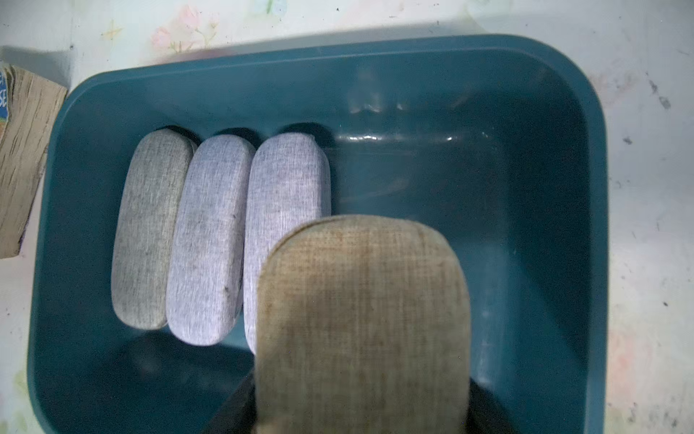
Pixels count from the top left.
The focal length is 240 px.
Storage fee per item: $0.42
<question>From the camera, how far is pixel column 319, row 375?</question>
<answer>Approximately 0.063 m.</answer>
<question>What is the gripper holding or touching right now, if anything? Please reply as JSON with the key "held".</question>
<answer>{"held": "tan fabric-covered case"}</answer>
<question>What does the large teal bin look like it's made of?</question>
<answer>It seems to be made of smooth, slightly shiny plastic.</answer>
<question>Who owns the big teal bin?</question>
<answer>I can't tell from the photo who owns the bin.</answer>
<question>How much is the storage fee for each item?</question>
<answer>$0.42 per item</answer>
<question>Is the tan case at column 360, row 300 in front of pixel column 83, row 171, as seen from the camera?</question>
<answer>Yes.</answer>
